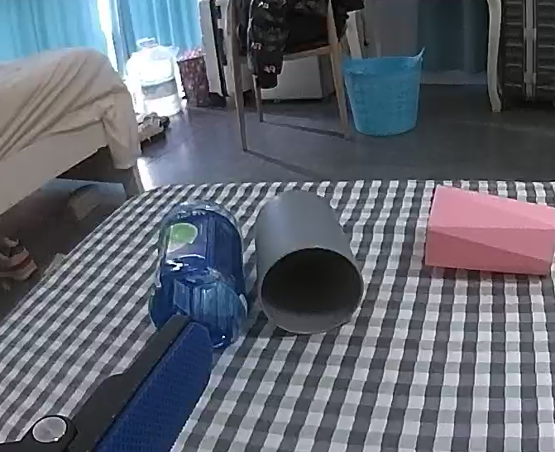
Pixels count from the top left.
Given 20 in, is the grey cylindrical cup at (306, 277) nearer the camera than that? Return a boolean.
True
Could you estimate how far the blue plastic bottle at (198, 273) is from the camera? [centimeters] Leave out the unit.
33.5
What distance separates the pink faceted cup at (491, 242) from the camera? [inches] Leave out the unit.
13.4
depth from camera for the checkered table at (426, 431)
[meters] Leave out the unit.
0.257
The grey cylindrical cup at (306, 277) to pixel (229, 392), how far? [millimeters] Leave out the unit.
113
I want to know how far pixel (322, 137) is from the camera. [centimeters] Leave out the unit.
221.1
